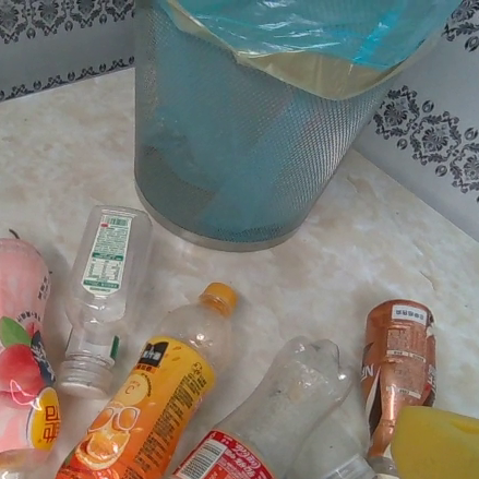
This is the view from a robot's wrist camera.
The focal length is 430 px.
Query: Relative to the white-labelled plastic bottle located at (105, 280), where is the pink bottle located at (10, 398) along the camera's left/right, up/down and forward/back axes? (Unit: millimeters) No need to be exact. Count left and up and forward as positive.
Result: [+48, -73, -74]
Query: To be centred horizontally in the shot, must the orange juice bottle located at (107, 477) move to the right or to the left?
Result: right
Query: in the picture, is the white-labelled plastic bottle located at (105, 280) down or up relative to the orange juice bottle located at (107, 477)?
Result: up
